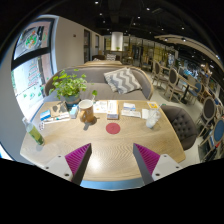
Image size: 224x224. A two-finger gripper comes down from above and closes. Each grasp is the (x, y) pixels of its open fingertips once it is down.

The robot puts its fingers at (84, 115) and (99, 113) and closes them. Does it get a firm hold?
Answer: No

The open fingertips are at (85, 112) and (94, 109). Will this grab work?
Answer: No

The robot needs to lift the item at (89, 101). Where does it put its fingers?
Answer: [[79, 111], [94, 109]]

